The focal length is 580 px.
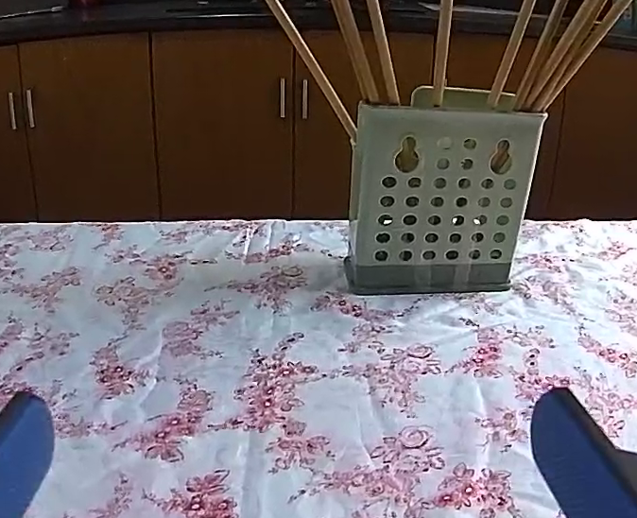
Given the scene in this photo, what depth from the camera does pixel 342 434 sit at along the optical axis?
30.1 centimetres

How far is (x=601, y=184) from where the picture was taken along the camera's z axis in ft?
5.580

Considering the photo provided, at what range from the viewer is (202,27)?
4.597ft

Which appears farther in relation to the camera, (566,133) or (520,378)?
(566,133)

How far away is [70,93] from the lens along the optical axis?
1436mm

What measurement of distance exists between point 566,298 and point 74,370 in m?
0.369

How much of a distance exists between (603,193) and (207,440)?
1756 mm

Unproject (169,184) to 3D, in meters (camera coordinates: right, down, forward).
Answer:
(-0.417, -0.207, 1.586)

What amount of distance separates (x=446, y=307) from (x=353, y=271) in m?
0.075

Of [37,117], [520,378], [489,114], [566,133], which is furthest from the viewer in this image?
[566,133]

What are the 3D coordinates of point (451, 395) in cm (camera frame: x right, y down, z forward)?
(7.8, 8.1, 33.1)

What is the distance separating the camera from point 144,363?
34.5 centimetres

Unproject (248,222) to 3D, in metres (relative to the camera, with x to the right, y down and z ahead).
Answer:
(-0.066, -0.034, 0.542)

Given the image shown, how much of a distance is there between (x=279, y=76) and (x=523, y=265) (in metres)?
1.142

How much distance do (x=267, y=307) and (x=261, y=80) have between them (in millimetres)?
1187

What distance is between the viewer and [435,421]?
0.311 metres

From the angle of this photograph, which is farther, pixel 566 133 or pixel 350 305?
pixel 566 133

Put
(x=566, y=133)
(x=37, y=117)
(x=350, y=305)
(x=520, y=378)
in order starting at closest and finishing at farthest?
(x=520, y=378), (x=350, y=305), (x=37, y=117), (x=566, y=133)

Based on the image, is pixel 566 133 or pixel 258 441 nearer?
pixel 258 441

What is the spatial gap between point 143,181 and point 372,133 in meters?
1.315

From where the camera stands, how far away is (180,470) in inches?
10.67

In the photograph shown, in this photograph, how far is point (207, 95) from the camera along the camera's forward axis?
1484 millimetres

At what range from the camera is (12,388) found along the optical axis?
312 millimetres
